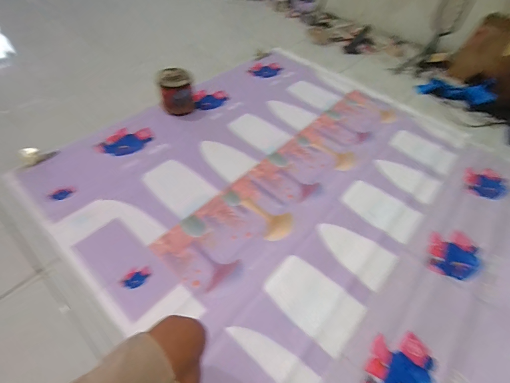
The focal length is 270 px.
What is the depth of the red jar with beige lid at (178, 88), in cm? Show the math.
Opposite edges: (175, 67), (175, 115)
True size ≈ 21.3 cm
Apparent size = 115 - 67 = 48 px
Distance from the camera = focal length * true size / apparent size = 270 * 21.3 / 48 = 119.8 cm
